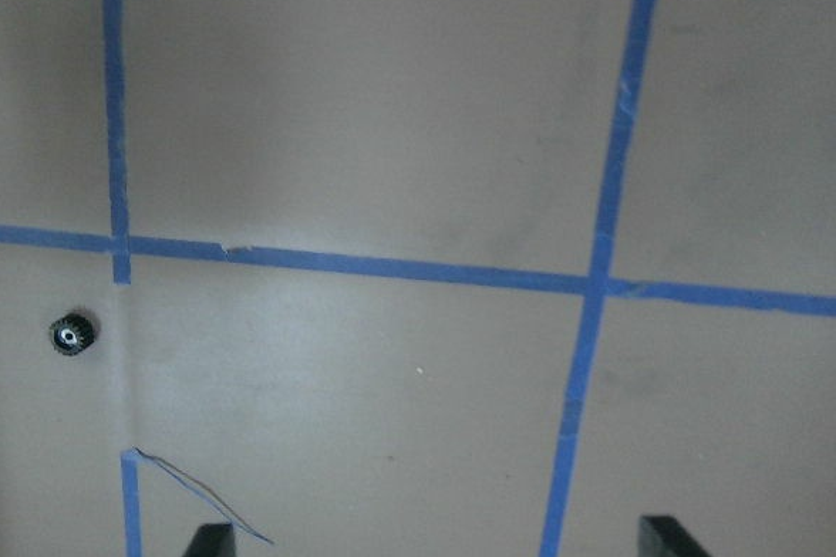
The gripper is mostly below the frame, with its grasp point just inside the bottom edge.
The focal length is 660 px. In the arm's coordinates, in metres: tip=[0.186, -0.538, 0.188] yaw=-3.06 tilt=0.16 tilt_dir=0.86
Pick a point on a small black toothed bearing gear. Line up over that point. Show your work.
Small black toothed bearing gear: at (73, 331)
Spot straight below the gripper: (449, 326)
Offset right in the picture ~ -0.203 m
Offset up in the picture ~ -0.001 m
Picture right, in the arm's axes = (cos(yaw), sin(yaw)) = (cos(-3.06), sin(-3.06)) = (-0.997, -0.082)
Picture up, in the arm's axes = (-sin(yaw), cos(yaw)) = (0.082, -0.997)
Move = offset right * picture right + offset up * picture up = -0.203 * (-0.997, -0.082) + (-0.001) * (0.082, -0.997) = (0.202, 0.018) m
Target = tip + move = (0.186, -0.538) + (0.202, 0.018) = (0.388, -0.520) m
Length of the move = sqrt(0.202**2 + 0.018**2) = 0.203 m
Lined up before moving (within 0.02 m)? 0.203 >= 0.02, so no
